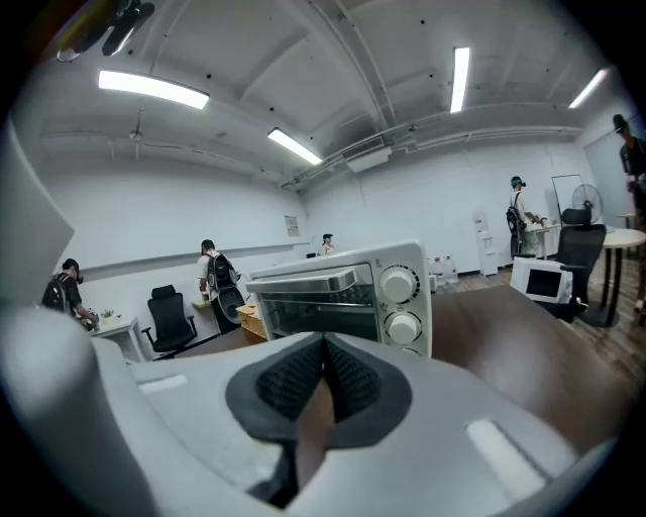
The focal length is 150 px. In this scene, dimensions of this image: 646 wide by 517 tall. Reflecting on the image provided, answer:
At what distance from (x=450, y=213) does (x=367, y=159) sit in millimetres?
2120

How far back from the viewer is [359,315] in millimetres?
420

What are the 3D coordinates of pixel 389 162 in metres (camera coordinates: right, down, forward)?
(1.530, -2.335, 3.129)

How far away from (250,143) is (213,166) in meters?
0.831

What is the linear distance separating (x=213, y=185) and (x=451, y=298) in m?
3.489

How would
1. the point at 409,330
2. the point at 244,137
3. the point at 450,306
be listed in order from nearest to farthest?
the point at 409,330 < the point at 450,306 < the point at 244,137

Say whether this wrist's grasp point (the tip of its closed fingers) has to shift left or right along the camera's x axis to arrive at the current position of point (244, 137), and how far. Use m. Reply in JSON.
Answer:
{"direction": "left", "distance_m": 1.409}

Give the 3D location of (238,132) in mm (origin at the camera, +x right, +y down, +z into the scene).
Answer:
(-1452, -2140, 1925)

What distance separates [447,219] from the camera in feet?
8.725

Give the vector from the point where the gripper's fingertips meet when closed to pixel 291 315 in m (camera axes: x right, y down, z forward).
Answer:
(-0.102, 0.127, 0.364)

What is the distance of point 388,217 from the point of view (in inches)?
131.87

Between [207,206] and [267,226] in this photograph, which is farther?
[267,226]

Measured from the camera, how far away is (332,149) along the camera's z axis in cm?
316.0

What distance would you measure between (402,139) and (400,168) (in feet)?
2.200

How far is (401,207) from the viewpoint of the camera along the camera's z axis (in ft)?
10.378

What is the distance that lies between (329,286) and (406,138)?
12.301 feet

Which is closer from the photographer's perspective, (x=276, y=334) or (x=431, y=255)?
(x=276, y=334)

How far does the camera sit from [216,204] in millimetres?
2335

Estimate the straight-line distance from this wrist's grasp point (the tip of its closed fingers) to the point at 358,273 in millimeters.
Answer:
129

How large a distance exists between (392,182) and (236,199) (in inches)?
134.91

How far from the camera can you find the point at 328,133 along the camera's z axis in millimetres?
2627

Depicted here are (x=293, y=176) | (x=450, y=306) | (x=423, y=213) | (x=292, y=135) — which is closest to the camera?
(x=450, y=306)

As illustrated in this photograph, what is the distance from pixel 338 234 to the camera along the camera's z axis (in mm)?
4059

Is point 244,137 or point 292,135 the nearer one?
point 244,137

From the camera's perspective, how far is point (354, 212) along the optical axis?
3765 millimetres

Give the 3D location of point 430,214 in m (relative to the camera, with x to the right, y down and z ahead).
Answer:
(2.275, -0.976, 2.845)

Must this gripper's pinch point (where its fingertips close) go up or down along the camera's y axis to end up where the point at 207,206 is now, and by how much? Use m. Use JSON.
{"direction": "up", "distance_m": 0.981}
